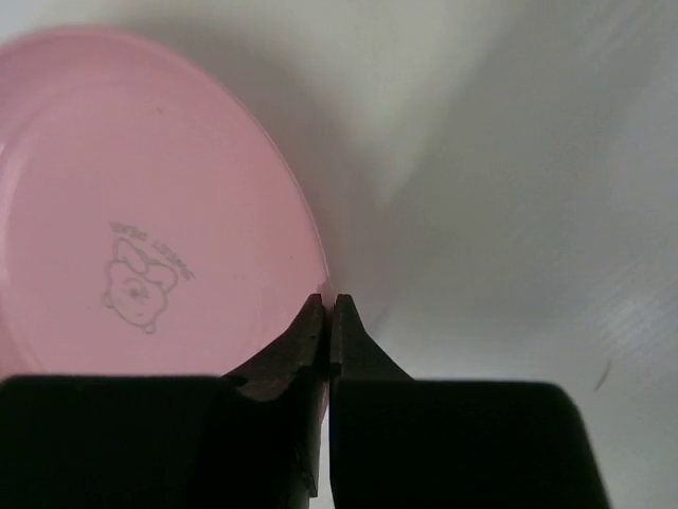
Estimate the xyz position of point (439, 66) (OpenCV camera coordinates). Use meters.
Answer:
(0.032, -0.066, 0.148)

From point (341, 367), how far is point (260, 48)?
5.12 inches

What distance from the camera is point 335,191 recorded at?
15.9 cm

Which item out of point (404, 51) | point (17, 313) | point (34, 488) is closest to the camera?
point (34, 488)

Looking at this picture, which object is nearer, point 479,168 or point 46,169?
point 479,168

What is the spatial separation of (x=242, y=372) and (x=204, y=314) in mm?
103

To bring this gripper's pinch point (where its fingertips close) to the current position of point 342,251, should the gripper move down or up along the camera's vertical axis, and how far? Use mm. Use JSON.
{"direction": "up", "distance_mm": 19}

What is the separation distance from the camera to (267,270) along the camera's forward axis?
0.531 feet

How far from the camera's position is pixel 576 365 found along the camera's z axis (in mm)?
157

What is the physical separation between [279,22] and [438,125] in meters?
0.07

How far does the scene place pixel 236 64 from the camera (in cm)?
16.1

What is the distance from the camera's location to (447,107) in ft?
0.49

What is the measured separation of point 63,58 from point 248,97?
0.240ft

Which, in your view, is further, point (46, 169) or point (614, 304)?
point (46, 169)

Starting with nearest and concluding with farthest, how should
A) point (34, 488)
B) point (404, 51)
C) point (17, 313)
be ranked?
point (34, 488)
point (404, 51)
point (17, 313)

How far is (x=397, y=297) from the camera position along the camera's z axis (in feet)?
0.54

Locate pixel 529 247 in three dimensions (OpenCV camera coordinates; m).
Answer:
(0.067, -0.001, 0.153)

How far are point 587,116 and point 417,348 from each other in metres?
0.10

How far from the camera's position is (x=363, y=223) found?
0.526 ft

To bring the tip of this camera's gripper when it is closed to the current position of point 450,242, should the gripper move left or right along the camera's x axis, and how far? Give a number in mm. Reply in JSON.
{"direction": "right", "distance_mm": 45}

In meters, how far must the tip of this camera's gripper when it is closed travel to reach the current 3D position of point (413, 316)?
0.04

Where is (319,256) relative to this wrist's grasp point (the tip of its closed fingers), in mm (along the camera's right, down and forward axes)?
(-5, -17, 7)

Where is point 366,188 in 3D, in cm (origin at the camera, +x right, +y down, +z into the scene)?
(0.7, -2.4, 15.7)

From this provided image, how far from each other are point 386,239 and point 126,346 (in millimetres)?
130

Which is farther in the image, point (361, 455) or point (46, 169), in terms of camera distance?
point (46, 169)

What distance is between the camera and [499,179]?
0.494 ft

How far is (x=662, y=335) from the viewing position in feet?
0.49
